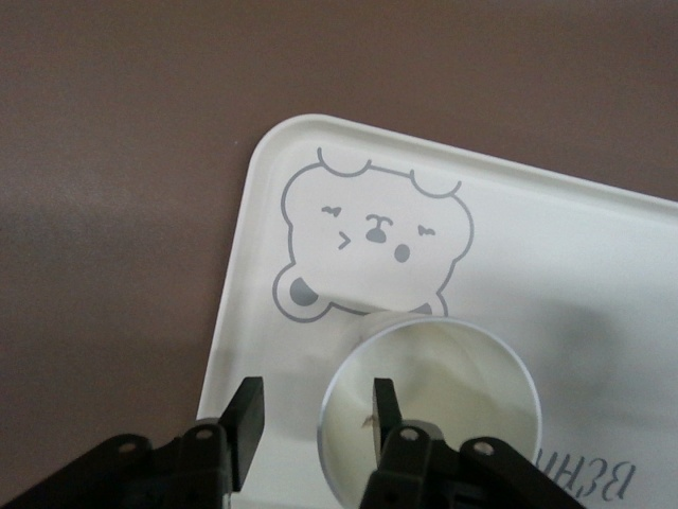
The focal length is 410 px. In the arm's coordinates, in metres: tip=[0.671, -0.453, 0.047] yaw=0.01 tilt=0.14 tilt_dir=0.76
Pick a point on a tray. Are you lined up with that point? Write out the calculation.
Tray: at (594, 275)
Going straight down, the gripper lands at: (316, 414)
Gap right in the picture ≈ 0.159 m
Gap up in the picture ≈ 0.050 m
Picture right, in the arm's axes = (cos(yaw), sin(yaw)) = (cos(0.01), sin(0.01)) = (1.000, 0.010)
Picture up, in the arm's axes = (-sin(yaw), cos(yaw)) = (-0.010, 1.000)
Move = gap right * picture right + gap up * picture up = 0.159 * (1.000, 0.010) + 0.050 * (-0.010, 1.000) = (0.159, 0.052) m
New position = tip + move = (0.671, -0.453) + (0.159, 0.052) = (0.830, -0.401) m
Distance to move = sqrt(0.159^2 + 0.052^2) = 0.167 m
Lined up (within 0.02 m)? 0.167 >= 0.02, so no
